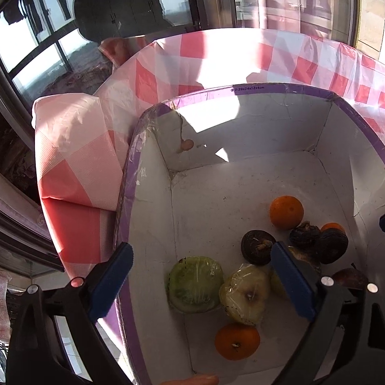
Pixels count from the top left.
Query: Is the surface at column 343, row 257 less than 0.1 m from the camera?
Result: no
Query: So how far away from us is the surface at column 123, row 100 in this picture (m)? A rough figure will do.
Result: I'd say 0.15 m.
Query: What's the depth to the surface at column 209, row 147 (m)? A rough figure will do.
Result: Looks like 0.24 m.
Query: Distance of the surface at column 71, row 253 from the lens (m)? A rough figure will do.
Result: Roughly 0.08 m.
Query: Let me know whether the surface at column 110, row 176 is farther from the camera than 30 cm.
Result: no
